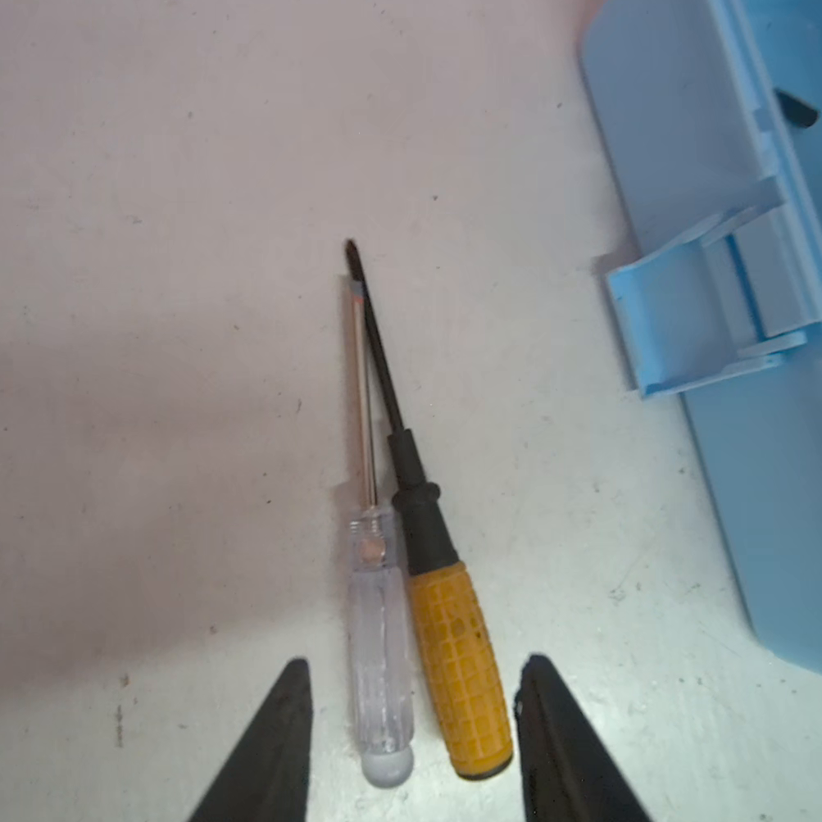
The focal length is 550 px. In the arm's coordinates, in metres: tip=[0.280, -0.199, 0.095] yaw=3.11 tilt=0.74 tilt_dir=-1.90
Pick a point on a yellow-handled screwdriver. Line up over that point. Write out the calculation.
Yellow-handled screwdriver: pixel (457, 667)
Going straight down, the gripper lands at: (337, 619)
Gap right in the image ≈ 0.032 m
Gap up in the image ≈ -0.011 m
Image right, in the arm's axes = (cos(yaw), sin(yaw)) = (cos(3.11), sin(3.11)) = (-1.000, 0.032)
Image up, in the arm's axes = (-sin(yaw), cos(yaw)) = (-0.032, -1.000)
Move = gap right * image right + gap up * image up = 0.032 * (-1.000, 0.032) + (-0.011) * (-0.032, -1.000) = (-0.032, 0.012) m
New position = tip + move = (0.280, -0.199) + (-0.032, 0.012) = (0.248, -0.187) m
Distance to move = sqrt((-0.032)^2 + 0.012^2) = 0.034 m
Already lined up (within 0.02 m)? 0.034 >= 0.02, so no
